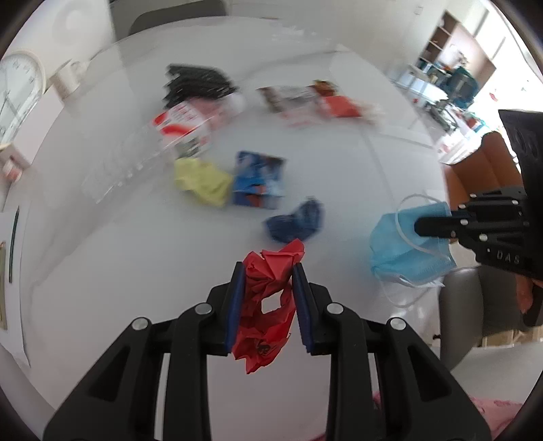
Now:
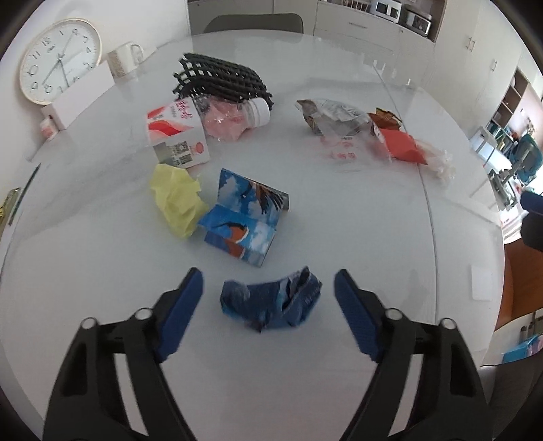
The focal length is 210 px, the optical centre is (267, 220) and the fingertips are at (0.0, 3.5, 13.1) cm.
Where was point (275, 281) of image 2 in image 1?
[288, 214]
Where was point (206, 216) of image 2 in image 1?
[235, 185]
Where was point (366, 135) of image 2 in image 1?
[313, 104]
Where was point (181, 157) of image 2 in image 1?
[193, 150]
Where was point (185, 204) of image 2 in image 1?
[213, 182]
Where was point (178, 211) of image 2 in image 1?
[210, 188]
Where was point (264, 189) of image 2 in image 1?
[270, 157]
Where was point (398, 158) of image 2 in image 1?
[340, 116]
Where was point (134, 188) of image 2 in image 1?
[151, 187]
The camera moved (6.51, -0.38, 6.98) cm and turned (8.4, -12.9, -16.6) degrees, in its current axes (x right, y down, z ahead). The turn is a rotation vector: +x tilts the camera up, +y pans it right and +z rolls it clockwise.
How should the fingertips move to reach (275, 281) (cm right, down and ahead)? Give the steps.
Match in image 1: (288, 214)
Lens distortion: small
With the camera's turn undone = (288, 214) rotated by (-8.4, 12.9, 16.6) degrees = (334, 259)
Disparity in x = 334 - 275 = 59 px
Pixels from centre = 334 - 267 = 67 px
Depth = (focal length × move right - pixels from centre × move ahead) / disparity = (210 × 6.51 - 67 × 6.98) / 59 = (1367.1 - 467.66) / 59 = 899.44 / 59 = 15.2 cm
Right of the camera = (x - centre x) × depth / focal length = (275 - 267) × 15.2 / 210 = 0.6 cm
Down from the camera = (y - centre y) × depth / focal length = (281 - 220) × 15.2 / 210 = 4.4 cm
From the fingertips = (right, down, depth) - fingertips = (0.6, 4.4, 15.2) - (0.0, 3.5, 13.1) = (0.6, 0.9, 2.1) cm
Between the fingers? no
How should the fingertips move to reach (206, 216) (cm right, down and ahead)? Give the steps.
Match in image 1: (235, 185)
Lens distortion: small
With the camera's turn undone = (235, 185) rotated by (-8.4, 12.9, 16.6) degrees = (289, 215)
Disparity in x = 289 - 206 = 83 px
Pixels from centre = 289 - 267 = 22 px
Depth = (focal length × move right - pixels from centre × move ahead) / disparity = (210 × 6.51 - 22 × 6.98) / 83 = (1367.1 - 153.56) / 83 = 1213.54 / 83 = 14.6 cm
Right of the camera = (x - centre x) × depth / focal length = (206 - 267) × 14.6 / 210 = -4.2 cm
Down from the camera = (y - centre y) × depth / focal length = (216 - 220) × 14.6 / 210 = -0.3 cm
From the fingertips = (right, down, depth) - fingertips = (-4.2, -0.3, 14.6) - (0.0, 3.5, 13.1) = (-4.2, -3.8, 1.5) cm
Between the fingers? no
